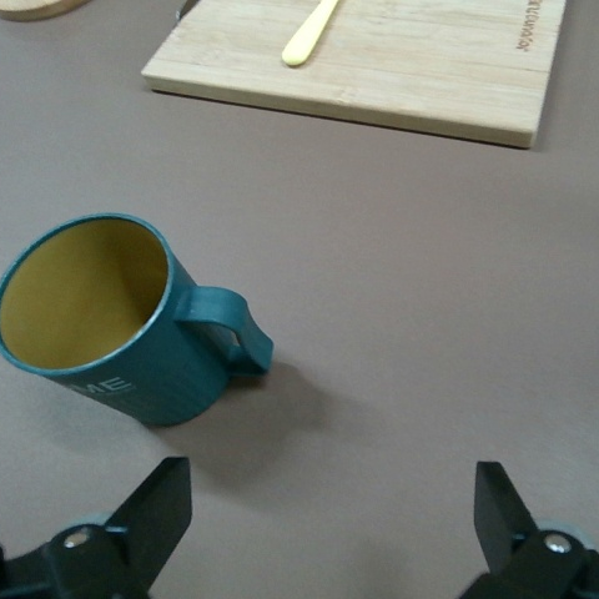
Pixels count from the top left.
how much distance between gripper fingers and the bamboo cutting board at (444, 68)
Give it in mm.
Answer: 334 mm.
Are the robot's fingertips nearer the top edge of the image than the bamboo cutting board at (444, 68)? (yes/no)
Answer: No.
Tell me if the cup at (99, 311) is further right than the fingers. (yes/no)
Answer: No.
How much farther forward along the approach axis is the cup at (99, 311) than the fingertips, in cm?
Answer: 11.0 cm.
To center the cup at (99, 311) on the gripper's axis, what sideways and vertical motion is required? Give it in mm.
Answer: Left 139 mm, up 49 mm.
